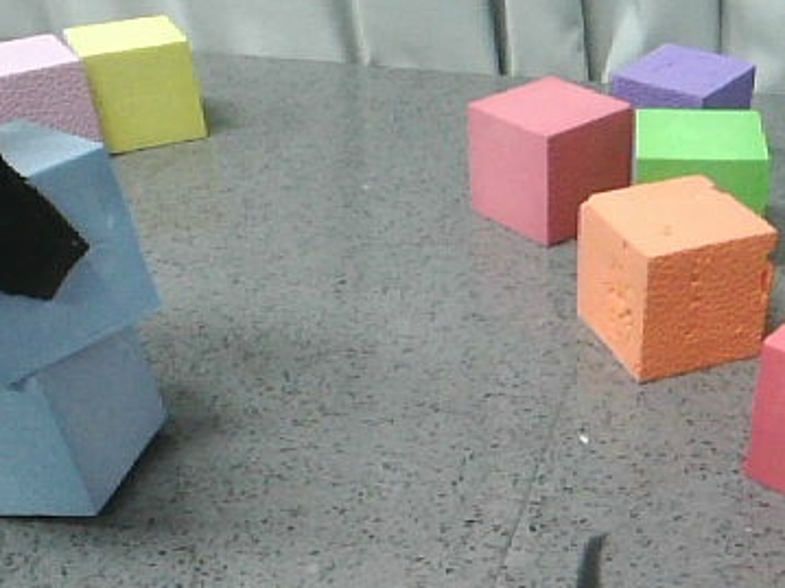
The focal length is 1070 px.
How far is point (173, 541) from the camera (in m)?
0.377
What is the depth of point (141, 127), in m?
0.650
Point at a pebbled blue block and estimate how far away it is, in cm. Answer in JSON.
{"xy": [49, 442], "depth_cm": 36.2}
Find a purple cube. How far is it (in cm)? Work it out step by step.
Pixel: (696, 79)
Opposite edges: (613, 73), (753, 79)
Apparent size = √((753 − 613)² + (79 − 73)²) = 140 px
Real size ≈ 7.7 cm
Distance = focal length × real size / apparent size = 1070 × 7.7 / 140 = 58.9 cm
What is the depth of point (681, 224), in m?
0.439
